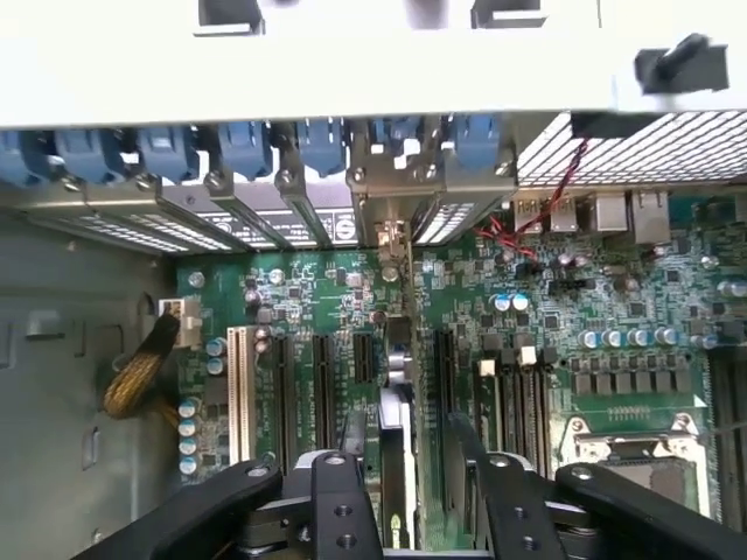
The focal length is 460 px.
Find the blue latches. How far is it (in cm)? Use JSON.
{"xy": [244, 146], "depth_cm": 11.7}
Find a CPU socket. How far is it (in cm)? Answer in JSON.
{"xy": [635, 448], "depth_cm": 23.2}
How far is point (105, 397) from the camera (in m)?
0.171
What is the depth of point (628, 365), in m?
0.236
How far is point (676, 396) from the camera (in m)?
0.235
